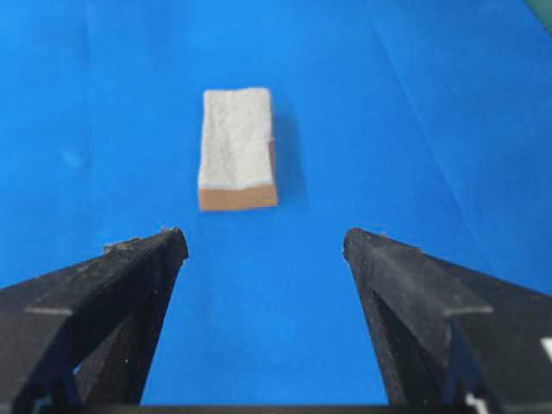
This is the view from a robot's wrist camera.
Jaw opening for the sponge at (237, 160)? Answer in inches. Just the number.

2.2

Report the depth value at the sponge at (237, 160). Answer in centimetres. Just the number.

42.5

